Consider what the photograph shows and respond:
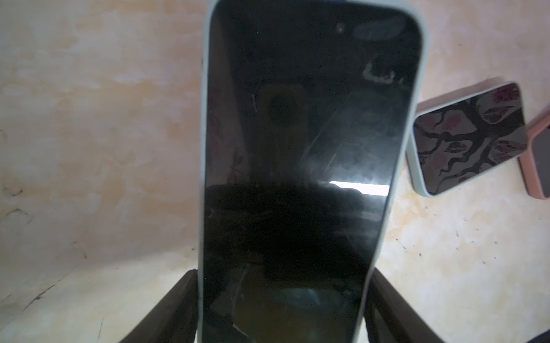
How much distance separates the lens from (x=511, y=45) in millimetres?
218

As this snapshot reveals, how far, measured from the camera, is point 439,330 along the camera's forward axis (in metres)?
0.207

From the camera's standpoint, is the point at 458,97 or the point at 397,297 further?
the point at 458,97

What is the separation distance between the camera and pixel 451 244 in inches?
8.13

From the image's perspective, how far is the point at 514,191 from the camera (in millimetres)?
227

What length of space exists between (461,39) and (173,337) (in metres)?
0.311

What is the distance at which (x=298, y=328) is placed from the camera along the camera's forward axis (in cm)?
8.6

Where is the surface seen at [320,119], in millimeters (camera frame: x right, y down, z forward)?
(15, -16, 68)

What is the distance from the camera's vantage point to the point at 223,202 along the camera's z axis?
7.7 centimetres

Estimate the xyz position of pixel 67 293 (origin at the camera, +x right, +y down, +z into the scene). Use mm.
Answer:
(-126, 69, 130)

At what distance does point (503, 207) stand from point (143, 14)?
37.4 cm

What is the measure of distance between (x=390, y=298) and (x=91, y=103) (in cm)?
18.4

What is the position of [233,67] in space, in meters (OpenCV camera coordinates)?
(-0.013, -0.031, 0.065)

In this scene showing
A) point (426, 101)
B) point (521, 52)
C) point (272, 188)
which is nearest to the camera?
point (272, 188)

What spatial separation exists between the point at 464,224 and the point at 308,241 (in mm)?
225

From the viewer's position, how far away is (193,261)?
0.147m

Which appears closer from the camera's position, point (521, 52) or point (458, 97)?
point (458, 97)

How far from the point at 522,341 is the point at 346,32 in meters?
0.389

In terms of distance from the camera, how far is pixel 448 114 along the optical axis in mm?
185

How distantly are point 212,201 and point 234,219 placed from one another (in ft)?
0.034

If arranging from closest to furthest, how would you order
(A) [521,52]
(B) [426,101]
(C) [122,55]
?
1. (C) [122,55]
2. (B) [426,101]
3. (A) [521,52]

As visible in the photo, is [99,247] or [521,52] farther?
[521,52]

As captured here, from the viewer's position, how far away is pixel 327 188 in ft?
0.245
